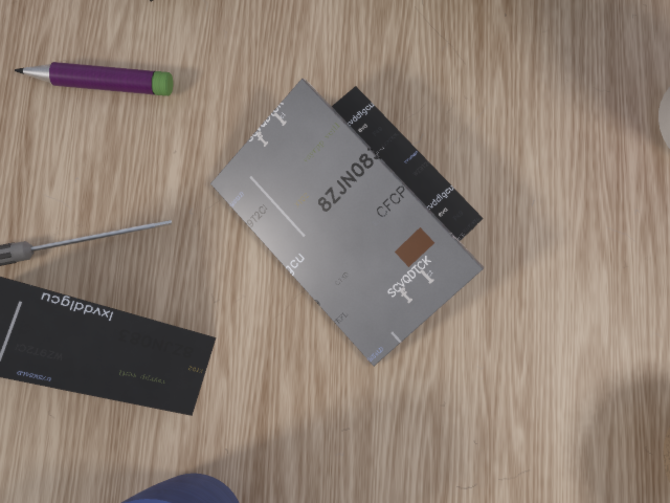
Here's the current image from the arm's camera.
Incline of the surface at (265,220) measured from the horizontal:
25 degrees
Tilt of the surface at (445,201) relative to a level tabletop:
0 degrees
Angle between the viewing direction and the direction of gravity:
10 degrees
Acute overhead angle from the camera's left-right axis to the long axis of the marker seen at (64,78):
5 degrees
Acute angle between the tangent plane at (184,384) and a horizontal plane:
36 degrees
